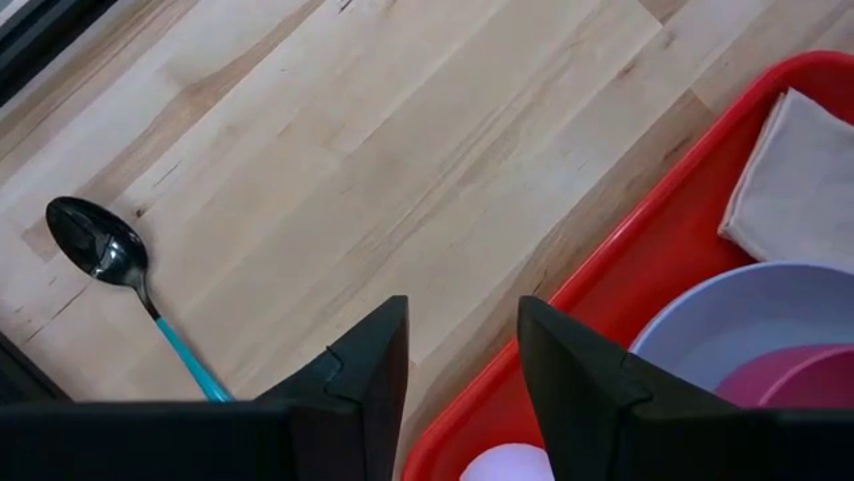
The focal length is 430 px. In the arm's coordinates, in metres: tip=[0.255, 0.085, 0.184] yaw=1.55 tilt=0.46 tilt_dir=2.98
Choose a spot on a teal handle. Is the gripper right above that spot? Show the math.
Teal handle: pixel (191, 365)
Spot straight below the gripper: (427, 301)
Gap right in the image ≈ -0.156 m
Gap up in the image ≈ -0.041 m
Image right, in the arm's axes = (cos(yaw), sin(yaw)) = (cos(1.55), sin(1.55)) = (0.021, 1.000)
Image up, in the arm's axes = (-sin(yaw), cos(yaw)) = (-1.000, 0.021)
Move = gap right × image right + gap up × image up = -0.156 × (0.021, 1.000) + (-0.041) × (-1.000, 0.021) = (0.038, -0.157) m
New position = tip + move = (0.255, 0.085) + (0.038, -0.157) = (0.293, -0.072) m
Distance to move = √(0.038² + (-0.157)²) = 0.162 m
Lined up (within 0.02 m)? 0.162 ≥ 0.02, so no
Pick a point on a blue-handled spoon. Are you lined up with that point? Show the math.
Blue-handled spoon: pixel (99, 241)
Spot straight below the gripper: (427, 301)
Gap right in the image ≈ -0.205 m
Gap up in the image ≈ 0.039 m
Image right, in the arm's axes = (cos(yaw), sin(yaw)) = (cos(1.55), sin(1.55)) = (0.021, 1.000)
Image up, in the arm's axes = (-sin(yaw), cos(yaw)) = (-1.000, 0.021)
Move = gap right × image right + gap up × image up = -0.205 × (0.021, 1.000) + 0.039 × (-1.000, 0.021) = (-0.043, -0.204) m
New position = tip + move = (0.255, 0.085) + (-0.043, -0.204) = (0.212, -0.119) m
Distance to move = √((-0.043)² + (-0.204)²) = 0.208 m
Lined up (within 0.02 m)? 0.208 ≥ 0.02, so no
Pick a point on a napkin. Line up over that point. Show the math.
Napkin: pixel (787, 222)
Spot straight below the gripper: (427, 301)
Gap right in the image ≈ 0.252 m
Gap up in the image ≈ 0.052 m
Image right, in the arm's axes = (cos(yaw), sin(yaw)) = (cos(1.55), sin(1.55)) = (0.021, 1.000)
Image up, in the arm's axes = (-sin(yaw), cos(yaw)) = (-1.000, 0.021)
Move = gap right × image right + gap up × image up = 0.252 × (0.021, 1.000) + 0.052 × (-1.000, 0.021) = (-0.047, 0.253) m
New position = tip + move = (0.255, 0.085) + (-0.047, 0.253) = (0.208, 0.338) m
Distance to move = √((-0.047)² + 0.253²) = 0.257 m
Lined up before moving (within 0.02 m)? 0.257 ≥ 0.02, so no
